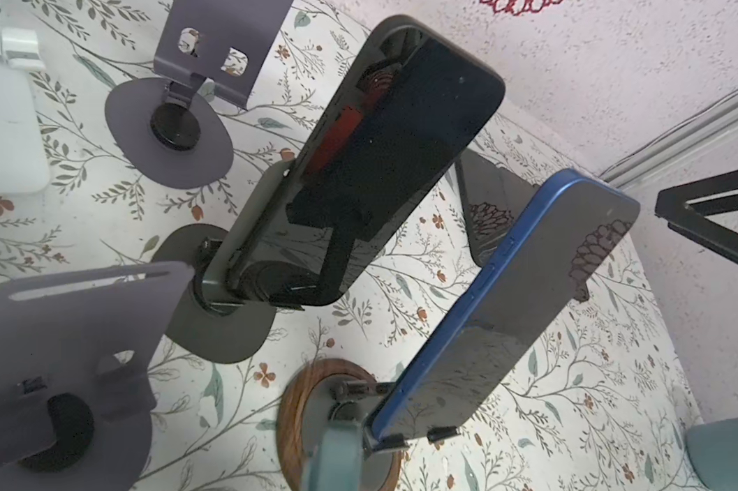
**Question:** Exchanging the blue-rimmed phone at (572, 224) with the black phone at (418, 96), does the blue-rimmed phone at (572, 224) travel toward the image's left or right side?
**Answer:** Left

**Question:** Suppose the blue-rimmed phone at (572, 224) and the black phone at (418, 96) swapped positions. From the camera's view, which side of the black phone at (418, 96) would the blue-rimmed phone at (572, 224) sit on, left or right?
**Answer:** Left

